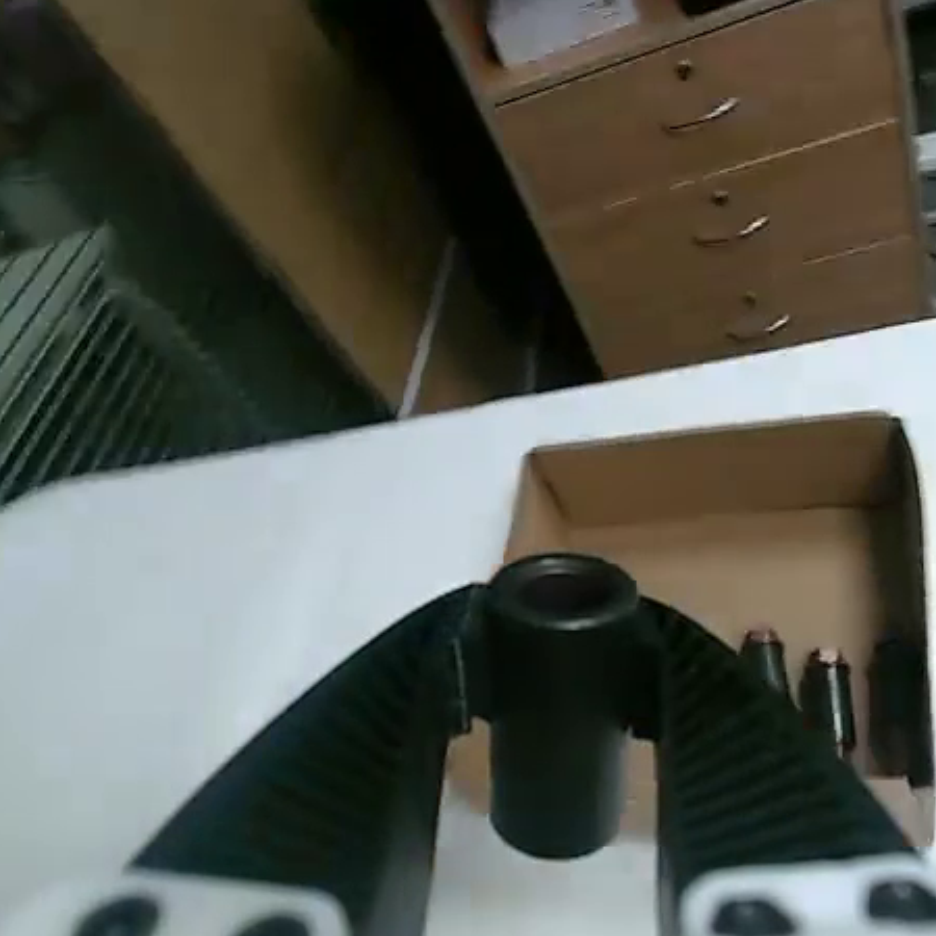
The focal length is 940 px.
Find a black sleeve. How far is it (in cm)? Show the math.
Pixel: (560, 708)
Endpoints: (566, 554), (566, 858)
Size in the image = 858 - 554 = 304 px
Physical size ≈ 4.6 cm
Distance = focal length * physical size / size in the image = 940 * 4.6 / 304 = 14.2 cm
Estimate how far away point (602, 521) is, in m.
0.520
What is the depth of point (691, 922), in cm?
7.7
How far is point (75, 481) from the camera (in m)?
0.727
